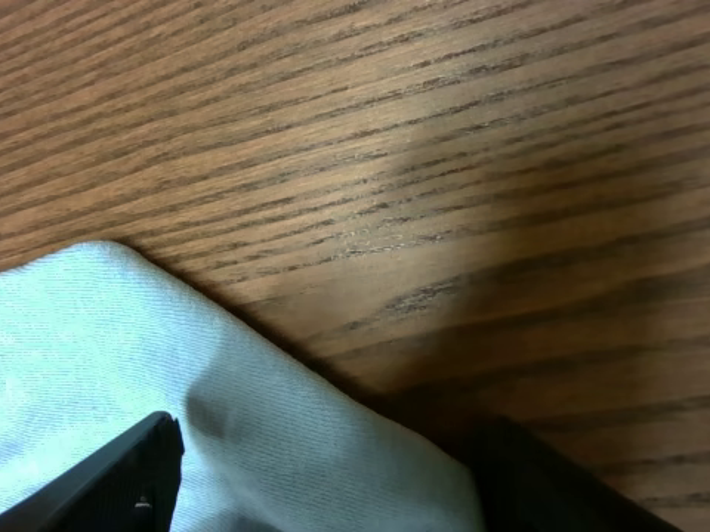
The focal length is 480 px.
Measured left/right from the fingertips, the corner fabric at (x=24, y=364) sits 0.08 m left.
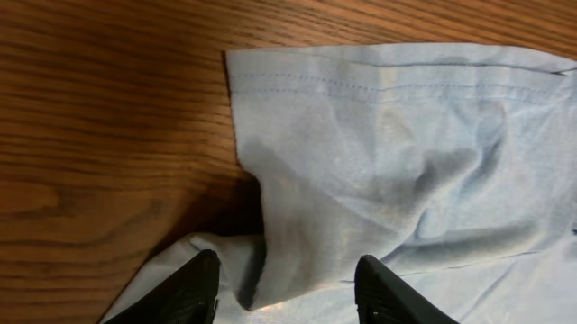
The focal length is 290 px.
Measured left/right from the fingertips, the fabric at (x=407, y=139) sits 0.06 m right.
